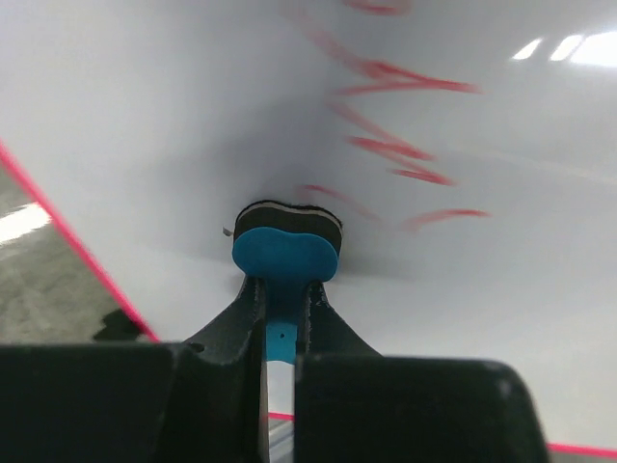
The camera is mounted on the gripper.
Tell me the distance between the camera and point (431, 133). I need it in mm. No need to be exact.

111

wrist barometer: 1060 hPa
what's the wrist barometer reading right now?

the wrist barometer reads 1060 hPa.

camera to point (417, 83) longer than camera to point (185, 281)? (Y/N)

N

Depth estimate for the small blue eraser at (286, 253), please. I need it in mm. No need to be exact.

125

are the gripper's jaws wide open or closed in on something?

closed in on something

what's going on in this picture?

a dark gripper is holding a blue eraser-like object with a dark pad against a glossy white surface that has red marker scribbles on it and a pinkish-red edge.

